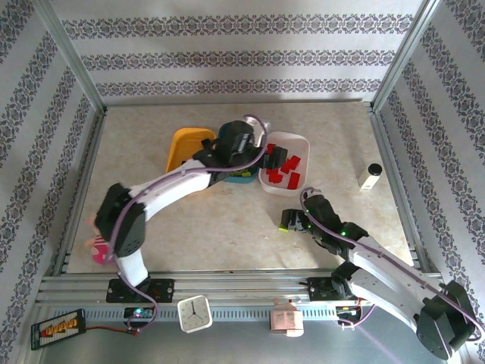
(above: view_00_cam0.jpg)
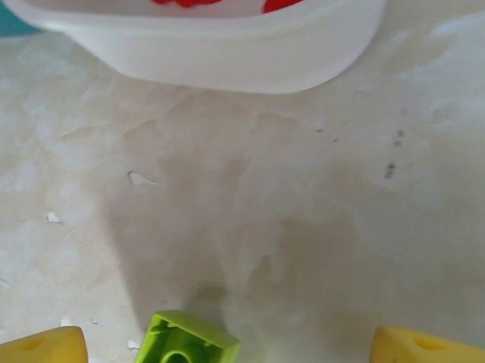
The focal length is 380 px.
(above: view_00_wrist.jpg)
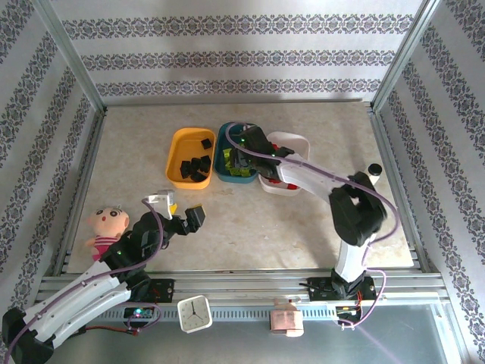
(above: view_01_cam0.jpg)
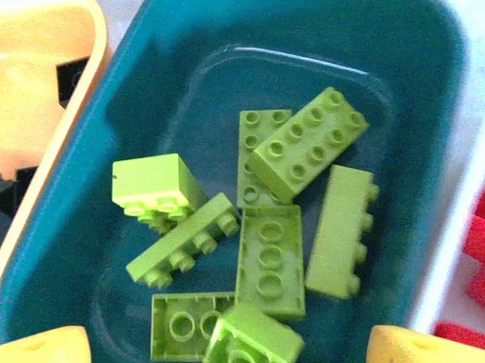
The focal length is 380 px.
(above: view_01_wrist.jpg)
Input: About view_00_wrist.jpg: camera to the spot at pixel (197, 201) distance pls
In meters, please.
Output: The camera depth at the spot at pixel (197, 201) is 0.171 m.
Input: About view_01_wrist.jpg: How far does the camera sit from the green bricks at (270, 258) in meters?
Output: From the lens, the green bricks at (270, 258) are about 0.191 m away.
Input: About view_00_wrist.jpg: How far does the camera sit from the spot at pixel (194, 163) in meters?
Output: The camera depth at the spot at pixel (194, 163) is 0.176 m.
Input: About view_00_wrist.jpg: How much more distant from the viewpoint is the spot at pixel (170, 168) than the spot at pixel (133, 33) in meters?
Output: The distance from the camera to the spot at pixel (170, 168) minus the distance to the spot at pixel (133, 33) comes out to 0.056 m.
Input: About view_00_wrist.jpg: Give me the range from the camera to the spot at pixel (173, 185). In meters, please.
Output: In camera coordinates, the spot at pixel (173, 185) has a depth of 0.176 m.
